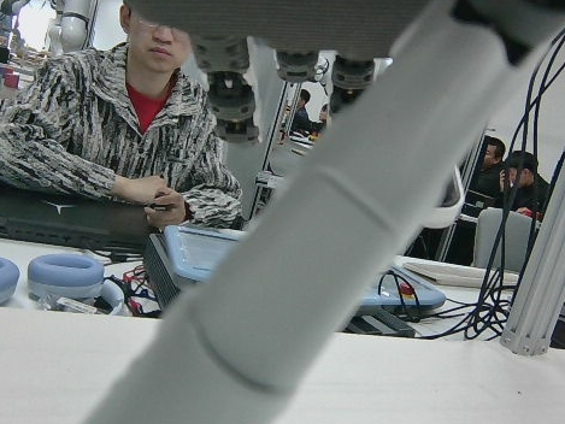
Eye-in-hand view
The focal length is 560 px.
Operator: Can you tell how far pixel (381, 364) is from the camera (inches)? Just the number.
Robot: 22.5
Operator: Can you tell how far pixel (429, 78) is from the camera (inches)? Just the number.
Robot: 2.8
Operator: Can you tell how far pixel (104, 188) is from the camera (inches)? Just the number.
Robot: 39.2
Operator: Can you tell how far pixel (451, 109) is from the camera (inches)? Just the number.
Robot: 2.8
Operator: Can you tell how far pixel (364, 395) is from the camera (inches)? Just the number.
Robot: 19.7
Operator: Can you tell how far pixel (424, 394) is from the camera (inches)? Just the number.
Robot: 21.0
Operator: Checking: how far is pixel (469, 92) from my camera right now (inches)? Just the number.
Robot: 2.8
